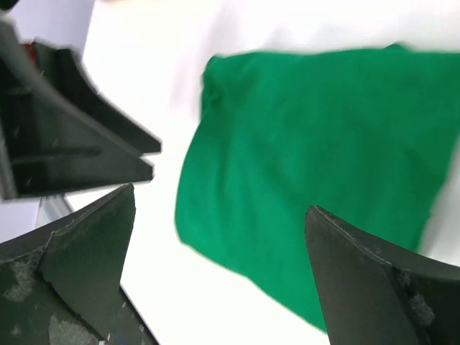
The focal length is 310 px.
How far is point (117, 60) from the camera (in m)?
0.524
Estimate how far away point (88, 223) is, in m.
0.107
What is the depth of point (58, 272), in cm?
8.3
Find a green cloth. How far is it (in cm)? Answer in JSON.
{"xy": [328, 129], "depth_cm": 24.7}
